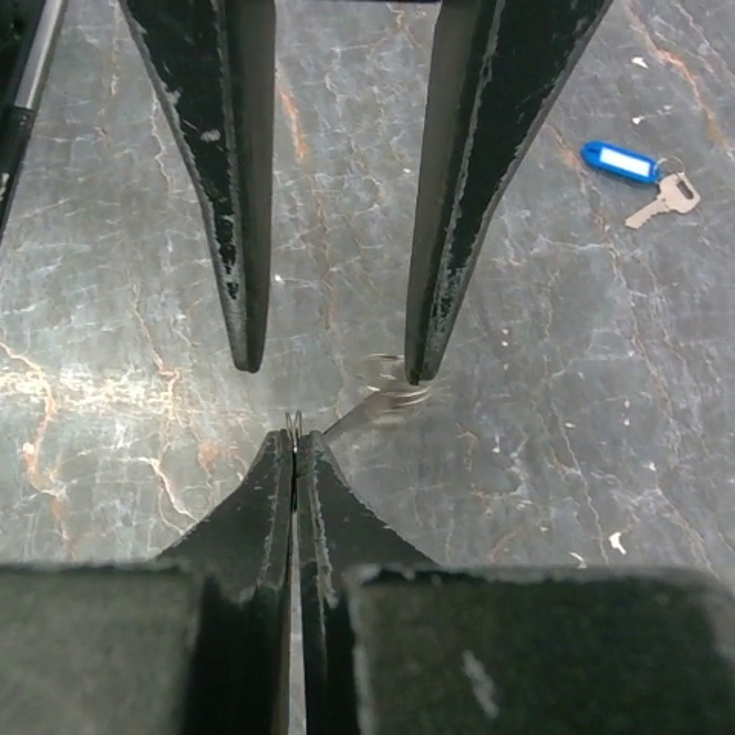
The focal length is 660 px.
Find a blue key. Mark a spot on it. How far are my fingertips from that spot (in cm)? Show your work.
Where the fingertips would meet: pixel (295, 444), depth ≈ 15.0 cm
Blue key: pixel (628, 164), depth ≈ 40.2 cm
Ahead = object depth − fingertip depth = 40.2 − 15.0 = 25.2 cm
Right of the fingertips ≈ 20.0 cm
Down from the fingertips ≈ -14.2 cm
Straight-line distance = √(ahead² + right² + down²) = √(25.2² + 20.0² + (-14.2)²) = 35.2 cm
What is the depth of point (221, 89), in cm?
9.7
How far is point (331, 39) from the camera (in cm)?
43.1
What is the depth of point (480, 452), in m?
0.350
